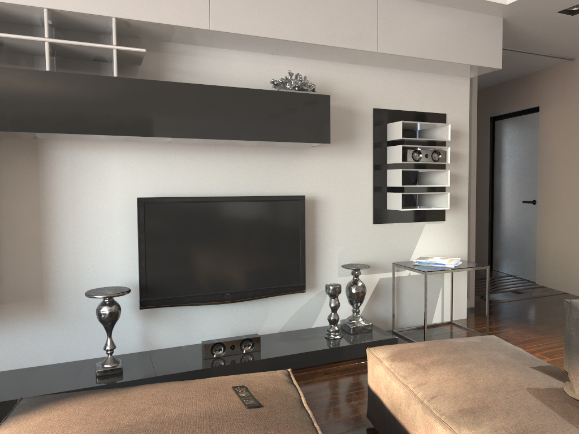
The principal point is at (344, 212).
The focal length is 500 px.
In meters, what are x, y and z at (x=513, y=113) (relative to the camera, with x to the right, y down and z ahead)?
(2.15, -1.25, 6.31)

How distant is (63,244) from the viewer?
9.79 ft

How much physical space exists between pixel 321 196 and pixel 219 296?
103cm

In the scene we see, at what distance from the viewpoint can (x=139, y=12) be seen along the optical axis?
2.76m

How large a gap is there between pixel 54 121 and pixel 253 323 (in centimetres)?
180

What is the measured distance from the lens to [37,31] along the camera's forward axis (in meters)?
2.85

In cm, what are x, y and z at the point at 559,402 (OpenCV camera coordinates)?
(75, 66, 174)

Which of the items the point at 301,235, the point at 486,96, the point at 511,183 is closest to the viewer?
the point at 301,235

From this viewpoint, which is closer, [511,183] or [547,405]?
[547,405]

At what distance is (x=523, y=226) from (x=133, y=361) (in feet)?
15.7

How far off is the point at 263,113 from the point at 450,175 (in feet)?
6.05

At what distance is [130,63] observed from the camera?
10.00 ft

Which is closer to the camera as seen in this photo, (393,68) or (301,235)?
(301,235)

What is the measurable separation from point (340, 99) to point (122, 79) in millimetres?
1568

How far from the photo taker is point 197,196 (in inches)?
125

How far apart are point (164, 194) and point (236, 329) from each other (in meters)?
1.05

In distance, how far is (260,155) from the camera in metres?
3.50

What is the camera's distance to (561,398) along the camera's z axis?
1.77 meters

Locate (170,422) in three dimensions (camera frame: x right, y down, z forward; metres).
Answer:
(-0.54, 0.66, 1.56)

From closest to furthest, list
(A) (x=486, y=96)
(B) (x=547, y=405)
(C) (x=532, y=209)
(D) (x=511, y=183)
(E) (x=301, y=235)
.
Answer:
(B) (x=547, y=405) < (E) (x=301, y=235) < (C) (x=532, y=209) < (D) (x=511, y=183) < (A) (x=486, y=96)

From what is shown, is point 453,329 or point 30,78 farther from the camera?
point 453,329

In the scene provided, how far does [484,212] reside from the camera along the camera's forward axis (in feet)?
22.7

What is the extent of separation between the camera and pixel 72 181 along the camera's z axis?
2.99 m
